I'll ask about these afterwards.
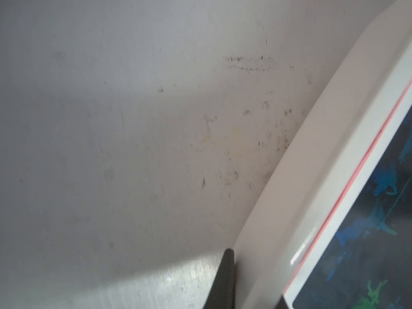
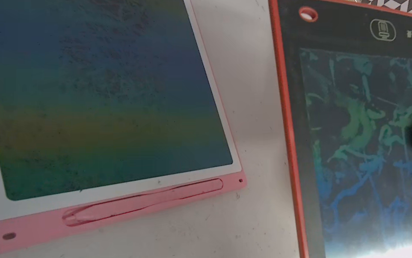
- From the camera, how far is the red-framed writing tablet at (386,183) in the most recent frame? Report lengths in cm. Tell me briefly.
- About 14.4 centimetres from the camera.
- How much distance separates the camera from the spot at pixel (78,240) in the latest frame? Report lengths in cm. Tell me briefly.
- It's about 20.5 centimetres away.
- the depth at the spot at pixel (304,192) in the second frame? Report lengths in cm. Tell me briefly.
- That's 13.3 centimetres.
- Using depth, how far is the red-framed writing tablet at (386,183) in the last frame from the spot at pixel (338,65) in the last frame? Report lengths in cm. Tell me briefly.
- Roughly 7.0 centimetres in a straight line.
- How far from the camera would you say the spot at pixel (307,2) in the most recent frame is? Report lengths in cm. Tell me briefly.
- Looks like 15.5 centimetres.
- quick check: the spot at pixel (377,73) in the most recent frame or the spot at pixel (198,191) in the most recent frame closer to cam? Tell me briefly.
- The spot at pixel (377,73) in the most recent frame sits closer.
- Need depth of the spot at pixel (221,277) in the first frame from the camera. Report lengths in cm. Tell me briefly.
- Its depth is about 6.9 centimetres.
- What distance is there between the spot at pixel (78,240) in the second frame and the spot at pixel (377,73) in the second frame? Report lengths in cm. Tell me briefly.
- The distance is about 21.0 centimetres.
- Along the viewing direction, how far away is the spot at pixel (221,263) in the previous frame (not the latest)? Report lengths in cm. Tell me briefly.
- Depth: 7.7 centimetres.
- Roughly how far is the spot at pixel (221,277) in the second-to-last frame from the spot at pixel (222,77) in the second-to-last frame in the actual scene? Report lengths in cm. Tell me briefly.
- Roughly 10.3 centimetres.
